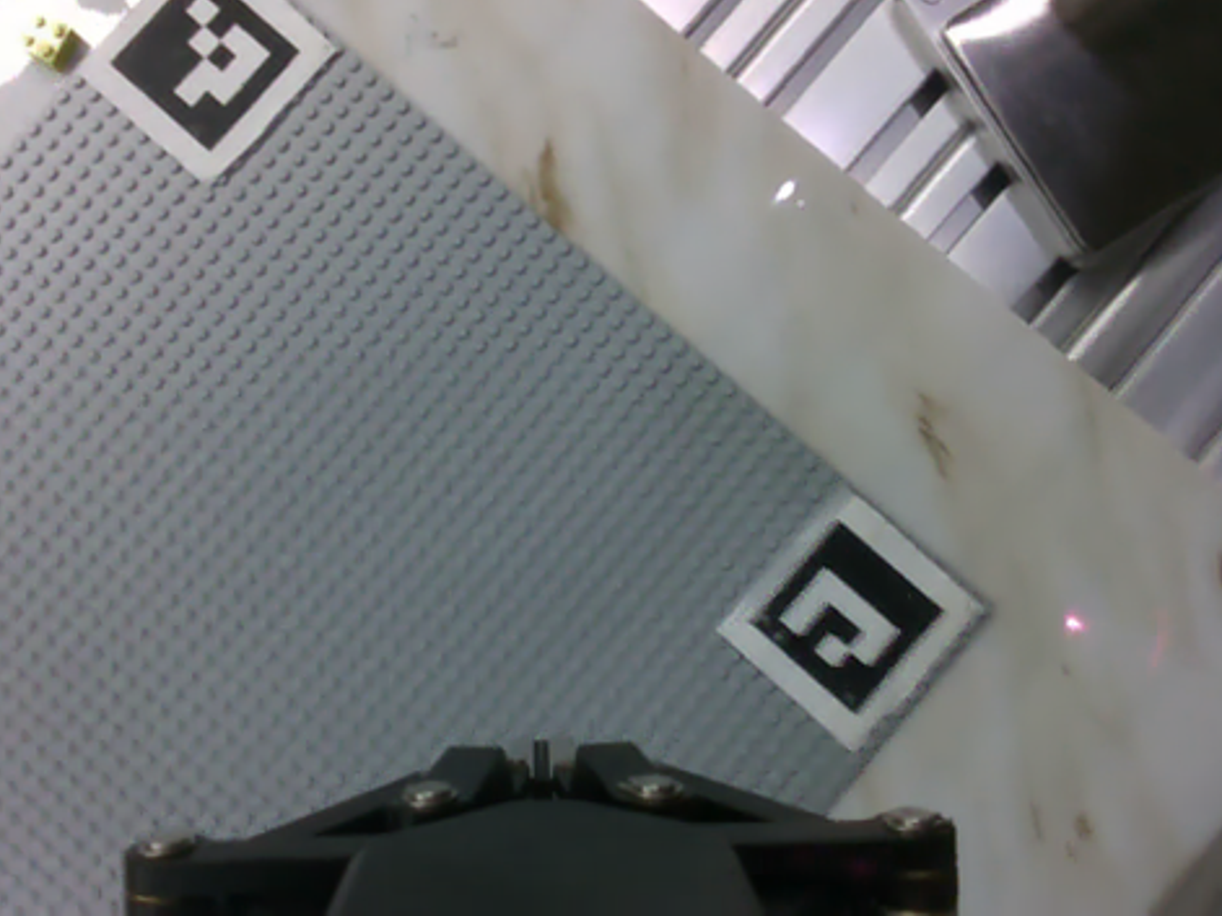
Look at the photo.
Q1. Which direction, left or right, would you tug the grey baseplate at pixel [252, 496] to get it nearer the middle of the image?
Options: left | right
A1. right

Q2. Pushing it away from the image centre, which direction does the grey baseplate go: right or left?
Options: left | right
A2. left

